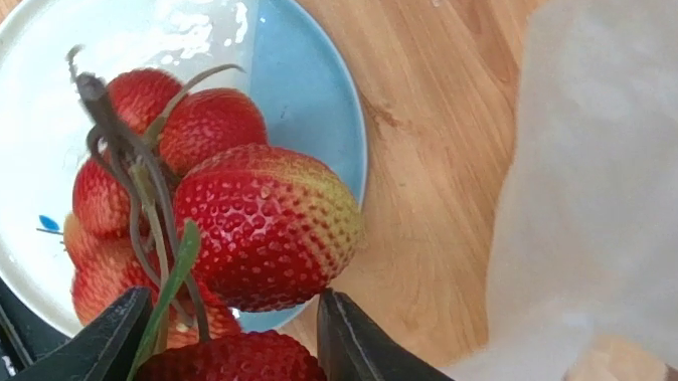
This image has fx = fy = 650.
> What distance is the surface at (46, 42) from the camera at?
12.3 inches
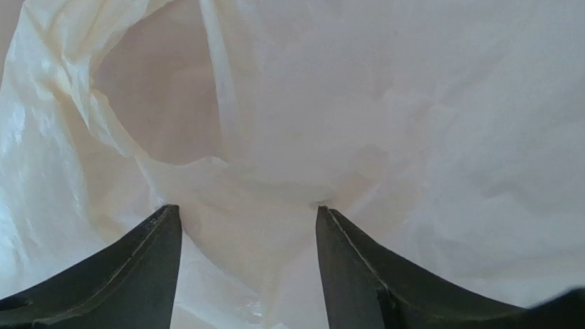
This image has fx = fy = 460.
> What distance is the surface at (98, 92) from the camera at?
6.8 inches
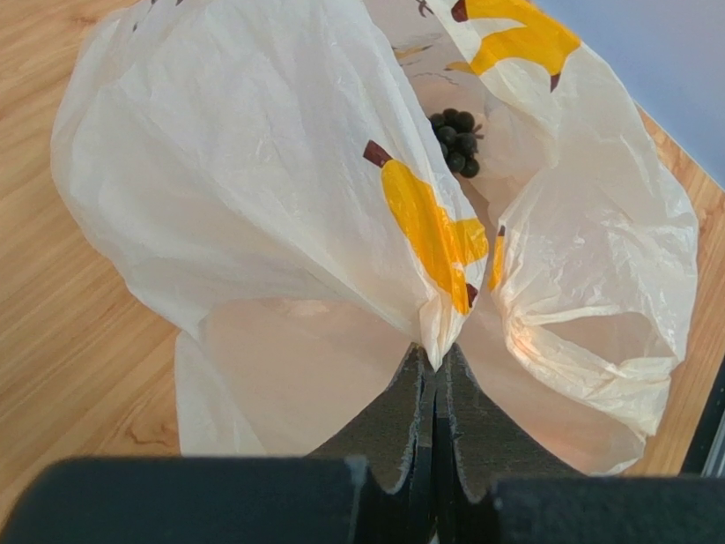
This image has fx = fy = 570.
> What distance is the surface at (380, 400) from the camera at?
4.0 inches
